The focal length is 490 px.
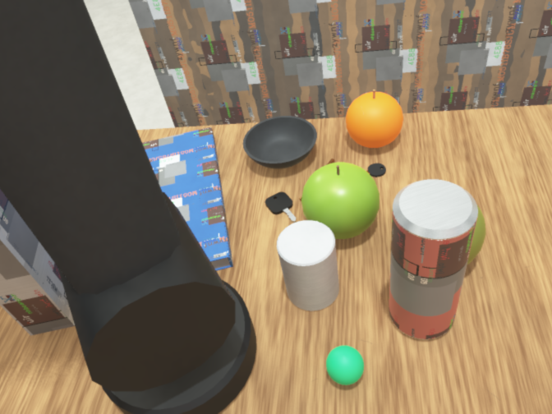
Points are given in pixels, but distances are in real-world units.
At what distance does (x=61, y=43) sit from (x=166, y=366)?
21.3 centimetres

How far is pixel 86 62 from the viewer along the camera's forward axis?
208mm

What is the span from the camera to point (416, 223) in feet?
1.001

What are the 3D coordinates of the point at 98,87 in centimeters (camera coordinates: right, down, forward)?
(-7.9, -5.3, 21.7)

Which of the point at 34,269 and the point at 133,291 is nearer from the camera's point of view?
the point at 133,291

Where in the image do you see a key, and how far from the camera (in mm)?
(376, 170), 532 mm

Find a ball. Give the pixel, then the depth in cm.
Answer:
(345, 365), 36.0 cm

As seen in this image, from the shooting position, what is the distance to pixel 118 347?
0.939 feet

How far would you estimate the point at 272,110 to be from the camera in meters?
1.022

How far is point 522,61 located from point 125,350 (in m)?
0.880

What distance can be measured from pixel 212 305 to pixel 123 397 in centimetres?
11.8

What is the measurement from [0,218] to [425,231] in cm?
30.8

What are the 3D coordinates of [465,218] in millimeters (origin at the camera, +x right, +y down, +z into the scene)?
(117, 7, 302)

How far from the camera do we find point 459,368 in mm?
373

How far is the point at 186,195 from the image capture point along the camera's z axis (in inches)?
20.87

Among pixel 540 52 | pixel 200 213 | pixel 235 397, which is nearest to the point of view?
pixel 235 397

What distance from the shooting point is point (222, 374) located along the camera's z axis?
1.184 feet

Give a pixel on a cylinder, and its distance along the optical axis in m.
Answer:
[309,264], 0.378 m

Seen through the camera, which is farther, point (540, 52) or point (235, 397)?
point (540, 52)

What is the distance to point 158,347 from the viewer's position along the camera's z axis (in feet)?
1.000
